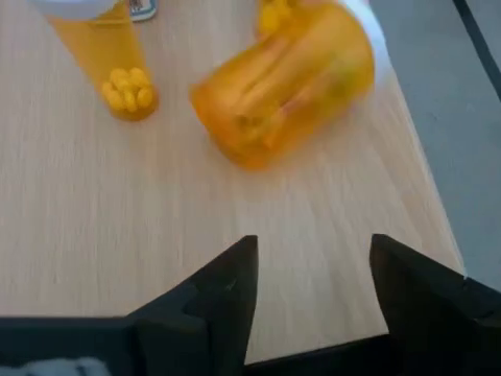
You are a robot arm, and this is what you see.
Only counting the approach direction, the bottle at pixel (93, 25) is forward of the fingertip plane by 12 millimetres.
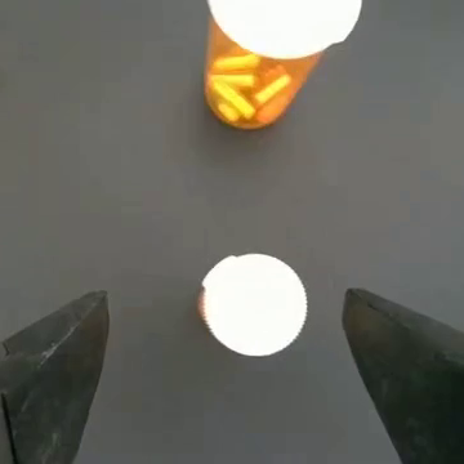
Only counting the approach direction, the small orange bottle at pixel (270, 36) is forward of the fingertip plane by 37 millimetres.
